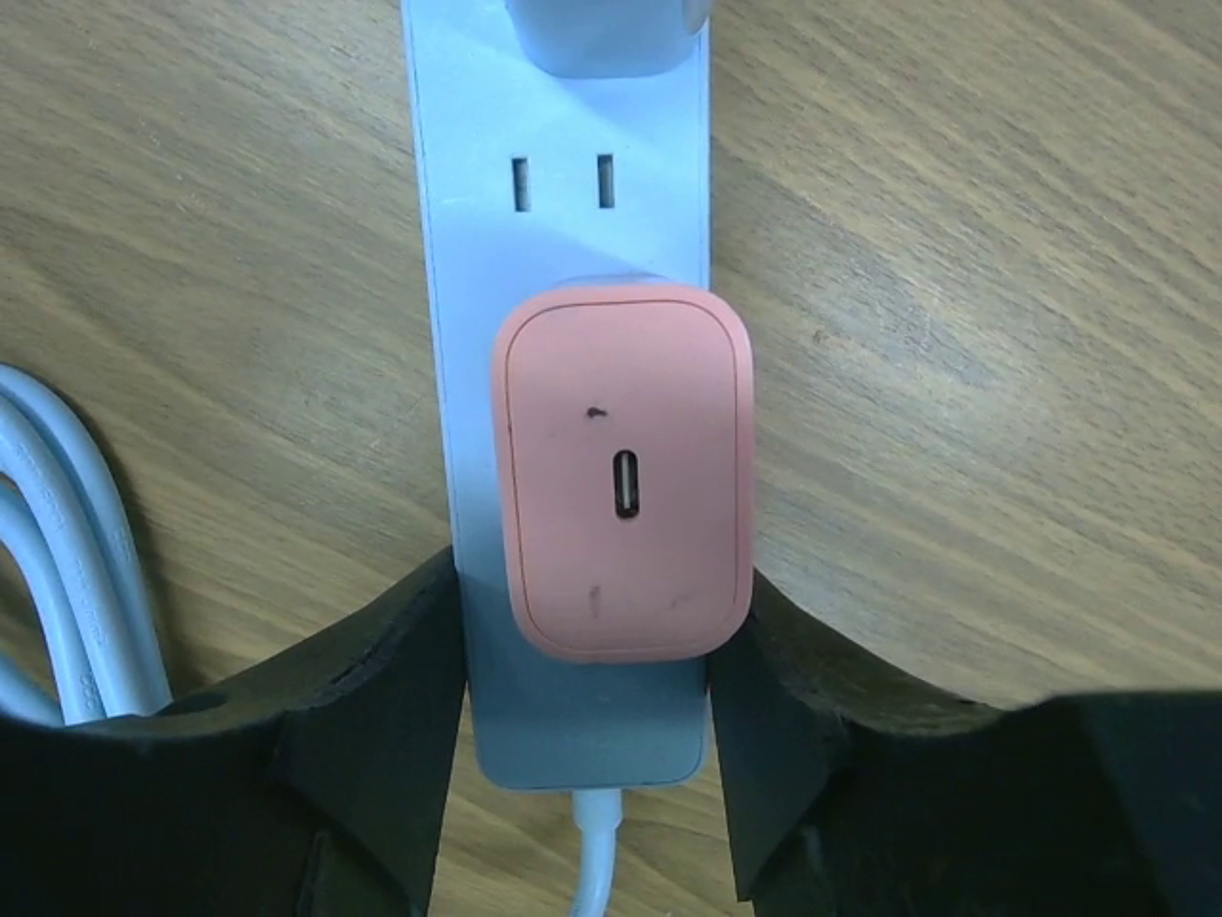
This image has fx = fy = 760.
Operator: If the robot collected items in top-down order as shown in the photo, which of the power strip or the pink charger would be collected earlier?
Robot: the power strip
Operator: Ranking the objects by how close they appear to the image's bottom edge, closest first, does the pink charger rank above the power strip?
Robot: yes
